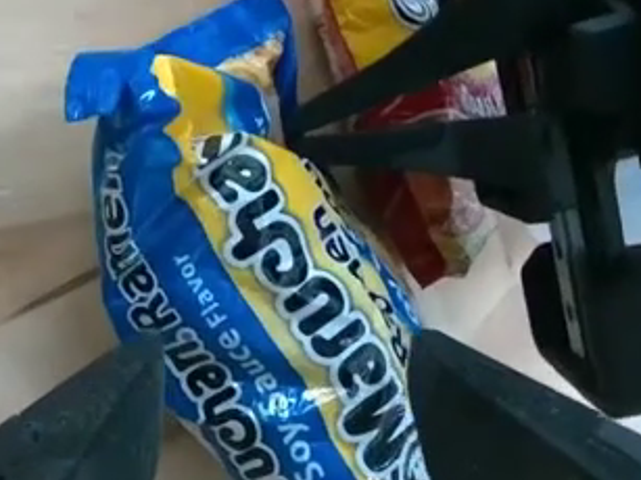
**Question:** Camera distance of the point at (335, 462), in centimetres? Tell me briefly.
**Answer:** Along the camera's viewing axis, the point at (335, 462) is 13.0 centimetres out.

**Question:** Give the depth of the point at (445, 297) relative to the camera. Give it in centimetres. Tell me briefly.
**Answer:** In this image, the depth of the point at (445, 297) is roughly 28.2 centimetres.

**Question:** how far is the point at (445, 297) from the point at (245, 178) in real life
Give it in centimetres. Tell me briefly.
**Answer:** Between the point at (245, 178) and the point at (445, 297), the distance is 16.8 centimetres.

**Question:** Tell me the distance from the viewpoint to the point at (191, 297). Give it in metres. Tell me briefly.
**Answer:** The range from the camera to the point at (191, 297) is 0.126 metres.

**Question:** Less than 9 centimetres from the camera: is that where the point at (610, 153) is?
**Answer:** No

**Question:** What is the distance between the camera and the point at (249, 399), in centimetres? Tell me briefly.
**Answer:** The distance between the lens and the point at (249, 399) is 12.7 centimetres.

